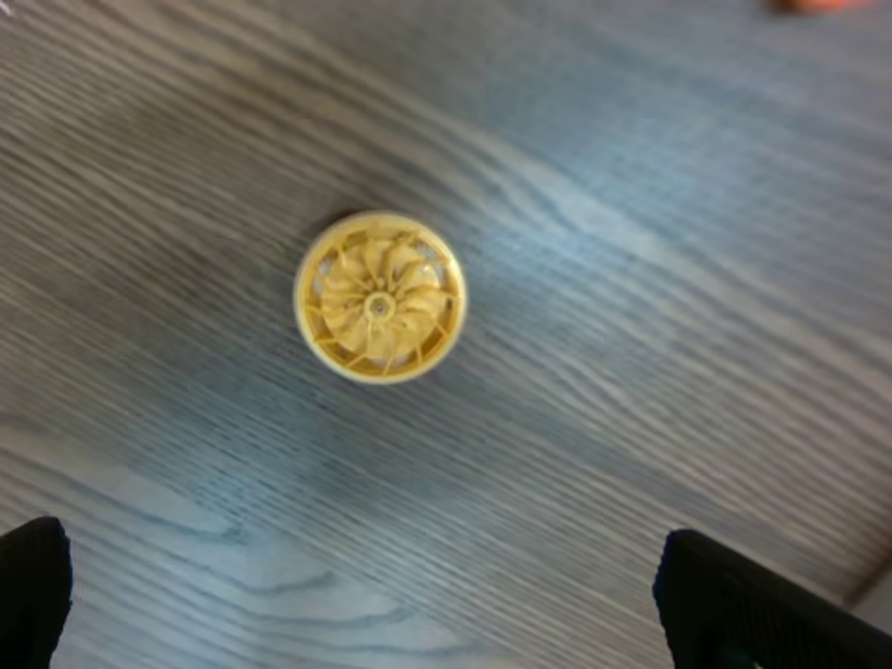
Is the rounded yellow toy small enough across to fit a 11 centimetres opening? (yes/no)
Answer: Yes.
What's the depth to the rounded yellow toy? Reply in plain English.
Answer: It's 17.7 centimetres away.
